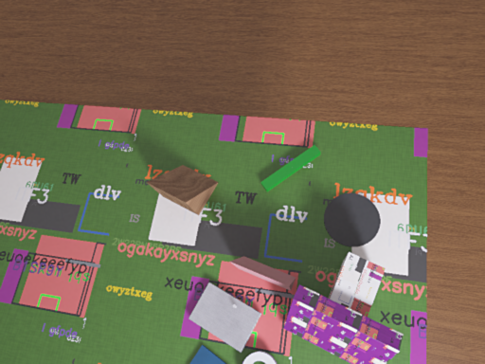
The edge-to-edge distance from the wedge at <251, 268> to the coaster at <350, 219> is 91mm.
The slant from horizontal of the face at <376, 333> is 23°.
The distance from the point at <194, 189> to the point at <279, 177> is 154mm.
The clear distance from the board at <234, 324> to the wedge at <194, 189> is 123mm.
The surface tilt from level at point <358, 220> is 0°.
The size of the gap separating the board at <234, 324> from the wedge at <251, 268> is 44mm.
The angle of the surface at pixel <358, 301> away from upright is 90°.
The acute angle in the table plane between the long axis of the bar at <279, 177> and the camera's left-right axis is 34°.
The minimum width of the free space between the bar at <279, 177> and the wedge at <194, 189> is 82mm.
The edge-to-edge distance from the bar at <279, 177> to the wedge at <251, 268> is 123mm.
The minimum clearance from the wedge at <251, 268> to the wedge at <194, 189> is 113mm.
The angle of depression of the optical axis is 68°.
